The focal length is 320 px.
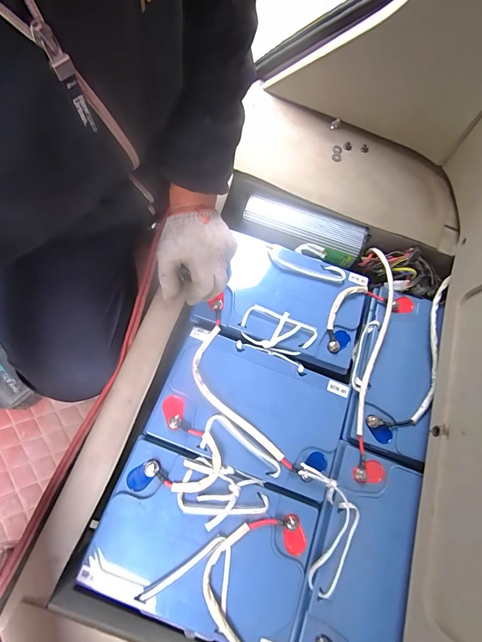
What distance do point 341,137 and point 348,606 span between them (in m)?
0.703

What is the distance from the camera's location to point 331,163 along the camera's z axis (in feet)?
1.850

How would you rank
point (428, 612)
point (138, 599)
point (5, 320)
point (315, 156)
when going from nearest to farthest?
point (428, 612) → point (138, 599) → point (5, 320) → point (315, 156)

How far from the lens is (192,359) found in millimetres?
446

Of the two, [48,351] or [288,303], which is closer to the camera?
[48,351]

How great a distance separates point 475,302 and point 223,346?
33.7 cm

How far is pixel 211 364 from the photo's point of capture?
0.443m

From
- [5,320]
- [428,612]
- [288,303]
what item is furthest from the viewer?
[288,303]

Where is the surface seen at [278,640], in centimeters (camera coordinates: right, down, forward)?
(4.2, 35.8, 35.9)

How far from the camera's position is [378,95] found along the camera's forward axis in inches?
27.00

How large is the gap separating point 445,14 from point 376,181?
303 mm

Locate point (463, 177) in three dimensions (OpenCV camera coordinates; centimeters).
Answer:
(38.1, -24.6, 54.7)

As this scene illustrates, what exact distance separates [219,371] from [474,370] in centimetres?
31.6

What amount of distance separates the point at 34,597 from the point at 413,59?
0.995m

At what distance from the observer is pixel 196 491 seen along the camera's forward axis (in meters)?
0.388

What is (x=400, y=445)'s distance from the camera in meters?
0.448

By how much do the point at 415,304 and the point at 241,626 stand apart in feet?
1.609

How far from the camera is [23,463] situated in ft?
2.021

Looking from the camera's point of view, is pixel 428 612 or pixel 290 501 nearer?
pixel 428 612

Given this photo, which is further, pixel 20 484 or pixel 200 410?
pixel 20 484

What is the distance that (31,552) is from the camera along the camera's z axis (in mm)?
343

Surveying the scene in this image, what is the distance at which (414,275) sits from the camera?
51.9 cm

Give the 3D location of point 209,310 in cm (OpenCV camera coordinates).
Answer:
(-4.7, -1.6, 47.9)
